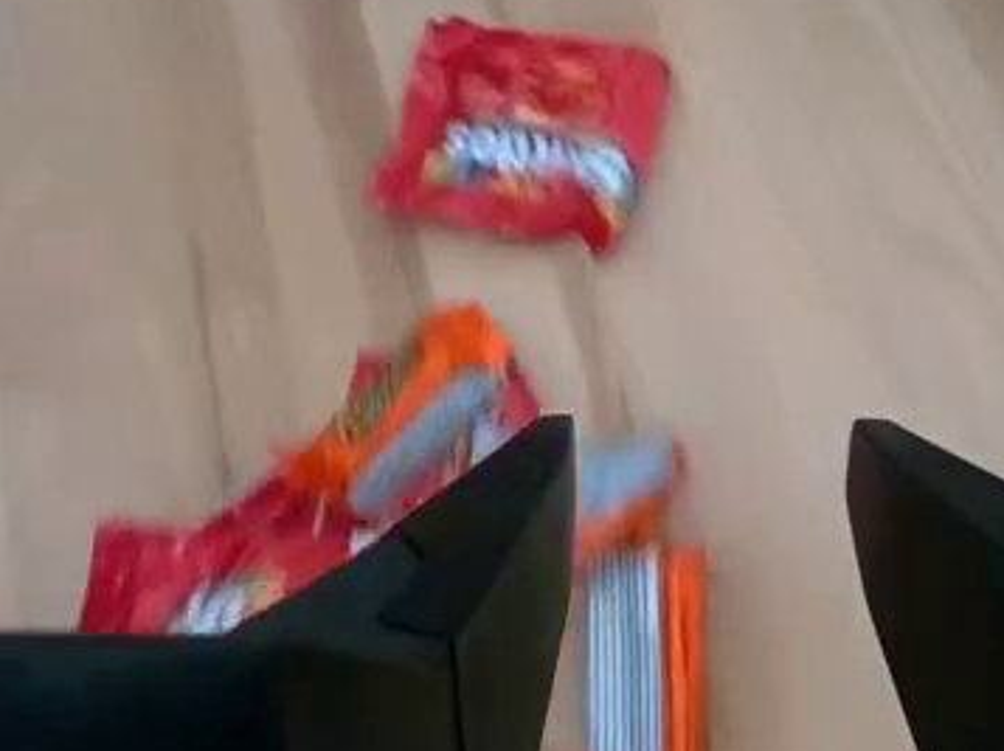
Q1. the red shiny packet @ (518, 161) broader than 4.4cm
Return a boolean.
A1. True

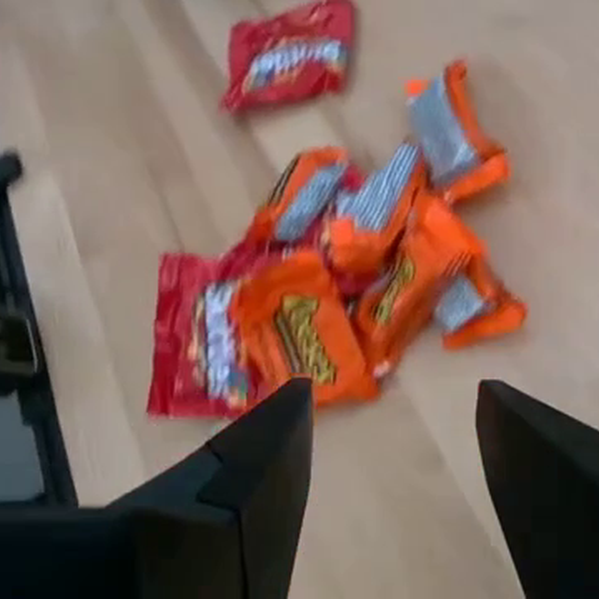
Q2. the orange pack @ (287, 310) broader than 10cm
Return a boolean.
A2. False

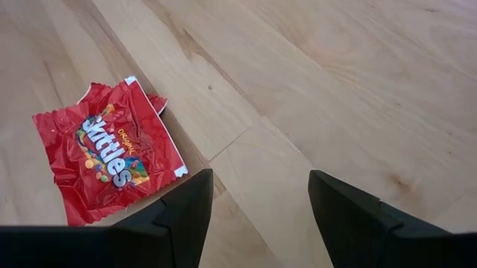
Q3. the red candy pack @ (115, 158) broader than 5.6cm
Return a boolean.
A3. True

